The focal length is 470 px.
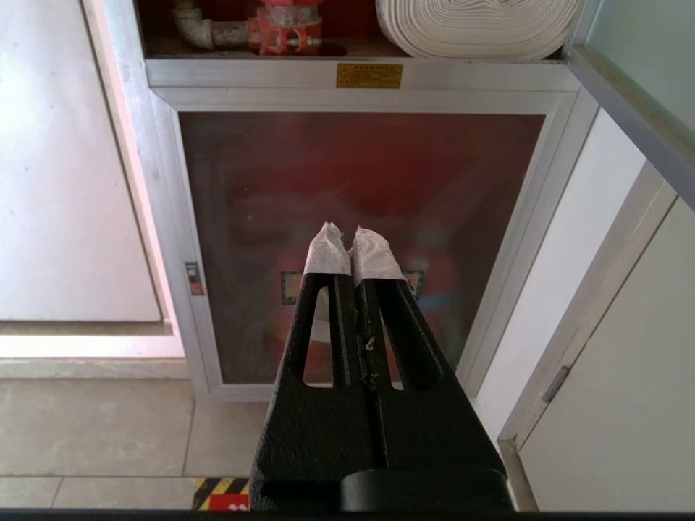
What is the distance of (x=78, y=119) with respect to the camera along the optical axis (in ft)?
2.858

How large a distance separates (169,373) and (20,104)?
0.825 meters

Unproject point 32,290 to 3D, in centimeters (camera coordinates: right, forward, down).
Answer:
(-83.1, 115.0, 7.9)

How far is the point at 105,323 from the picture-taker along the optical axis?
1.251 meters

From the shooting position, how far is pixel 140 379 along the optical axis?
1.346 metres

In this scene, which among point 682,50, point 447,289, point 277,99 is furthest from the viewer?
point 447,289

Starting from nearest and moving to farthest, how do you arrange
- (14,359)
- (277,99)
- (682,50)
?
(682,50) → (277,99) → (14,359)

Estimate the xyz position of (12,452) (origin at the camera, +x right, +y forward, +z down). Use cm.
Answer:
(-87.5, 112.9, 50.4)

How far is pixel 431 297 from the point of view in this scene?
96.2cm

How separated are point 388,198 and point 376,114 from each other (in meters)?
0.153

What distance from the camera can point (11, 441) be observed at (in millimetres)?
1152

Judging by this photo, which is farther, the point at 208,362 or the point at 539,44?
the point at 208,362

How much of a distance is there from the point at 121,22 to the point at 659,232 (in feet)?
2.488

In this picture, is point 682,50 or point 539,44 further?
point 539,44

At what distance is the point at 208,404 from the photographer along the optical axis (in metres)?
1.306

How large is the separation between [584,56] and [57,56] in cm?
85.9

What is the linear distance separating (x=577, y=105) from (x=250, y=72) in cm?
47.4

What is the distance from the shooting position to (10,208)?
3.225 ft

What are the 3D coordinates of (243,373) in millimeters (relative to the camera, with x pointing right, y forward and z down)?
(-247, 1084, 267)

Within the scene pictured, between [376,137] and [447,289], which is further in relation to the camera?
[447,289]

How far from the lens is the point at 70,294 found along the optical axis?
1168mm

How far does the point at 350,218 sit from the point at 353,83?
0.239m

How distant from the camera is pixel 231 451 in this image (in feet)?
3.933
